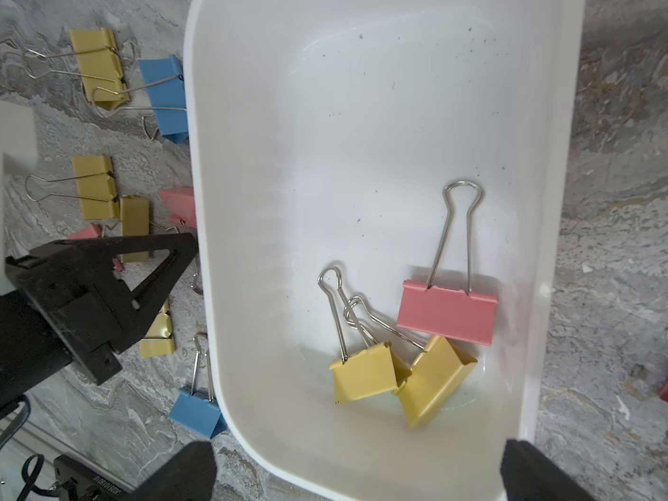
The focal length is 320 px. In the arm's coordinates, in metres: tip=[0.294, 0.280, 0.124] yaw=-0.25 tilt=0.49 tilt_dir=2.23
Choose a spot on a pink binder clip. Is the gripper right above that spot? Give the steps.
Pink binder clip: pixel (450, 312)
Spot straight below the gripper: (428, 341)
Offset right in the image ≈ 0.012 m
Offset up in the image ≈ 0.019 m
Image right, in the arm's axes = (cos(yaw), sin(yaw)) = (cos(-0.25), sin(-0.25)) = (0.969, -0.247)
Image up, in the arm's axes = (-sin(yaw), cos(yaw)) = (0.247, 0.969)
Move = offset right × image right + offset up × image up = 0.012 × (0.969, -0.247) + 0.019 × (0.247, 0.969) = (0.016, 0.015) m
New position = tip + move = (0.294, 0.280) + (0.016, 0.015) = (0.310, 0.295) m
Length of the move = √(0.016² + 0.015²) = 0.022 m
Lined up (within 0.02 m)? 0.022 ≥ 0.02, so no
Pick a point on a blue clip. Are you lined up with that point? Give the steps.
Blue clip: pixel (159, 70)
Spot straight below the gripper: (428, 341)
Offset right in the image ≈ -0.192 m
Offset up in the image ≈ 0.159 m
Image right, in the arm's axes = (cos(yaw), sin(yaw)) = (cos(-0.25), sin(-0.25)) = (0.969, -0.247)
Image up, in the arm's axes = (-sin(yaw), cos(yaw)) = (0.247, 0.969)
Move = offset right × image right + offset up × image up = -0.192 × (0.969, -0.247) + 0.159 × (0.247, 0.969) = (-0.147, 0.201) m
New position = tip + move = (0.294, 0.280) + (-0.147, 0.201) = (0.147, 0.481) m
Length of the move = √((-0.147)² + 0.201²) = 0.249 m
Lined up (within 0.02 m)? 0.249 ≥ 0.02, so no
